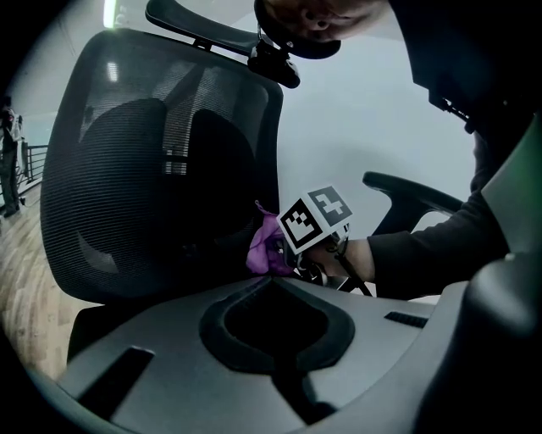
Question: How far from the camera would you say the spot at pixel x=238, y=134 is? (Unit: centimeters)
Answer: 25.0 cm

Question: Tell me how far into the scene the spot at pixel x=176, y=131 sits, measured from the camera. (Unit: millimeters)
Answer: 164 mm

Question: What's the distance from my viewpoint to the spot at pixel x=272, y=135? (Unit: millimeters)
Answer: 321 mm

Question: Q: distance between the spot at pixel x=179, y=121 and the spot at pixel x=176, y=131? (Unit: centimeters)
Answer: 1.9 cm

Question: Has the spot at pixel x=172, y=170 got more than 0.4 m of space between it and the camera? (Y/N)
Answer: N

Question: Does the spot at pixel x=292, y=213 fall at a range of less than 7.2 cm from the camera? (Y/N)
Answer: N

